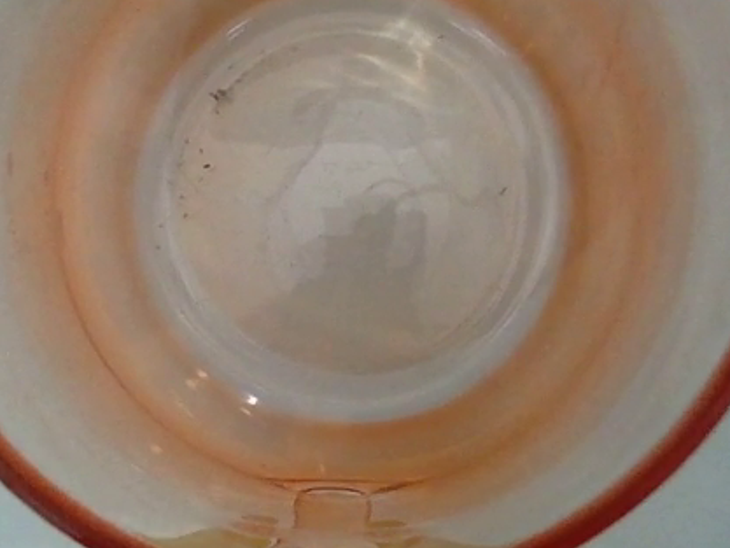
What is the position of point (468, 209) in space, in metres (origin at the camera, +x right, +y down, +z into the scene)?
(0.020, -0.013, 0.139)

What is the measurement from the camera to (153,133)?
0.452 ft

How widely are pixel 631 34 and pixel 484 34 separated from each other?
2.8cm

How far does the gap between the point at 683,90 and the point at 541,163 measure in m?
0.029

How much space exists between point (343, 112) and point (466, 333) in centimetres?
5.0

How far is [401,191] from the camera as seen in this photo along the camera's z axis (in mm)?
138

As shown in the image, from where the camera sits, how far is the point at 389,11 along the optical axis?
0.451ft

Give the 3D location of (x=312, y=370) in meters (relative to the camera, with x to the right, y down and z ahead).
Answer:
(-0.011, 0.020, 0.139)

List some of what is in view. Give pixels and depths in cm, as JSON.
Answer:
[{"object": "orange dripper", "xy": [336, 237], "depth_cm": 13.8}]

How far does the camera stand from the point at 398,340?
5.46 inches

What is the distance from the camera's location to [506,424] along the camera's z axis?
13.8 centimetres

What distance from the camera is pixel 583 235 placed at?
14.1 centimetres

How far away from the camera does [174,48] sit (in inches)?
5.38

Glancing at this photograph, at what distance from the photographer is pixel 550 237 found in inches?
5.53

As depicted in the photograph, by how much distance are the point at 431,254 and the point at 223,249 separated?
0.137 ft
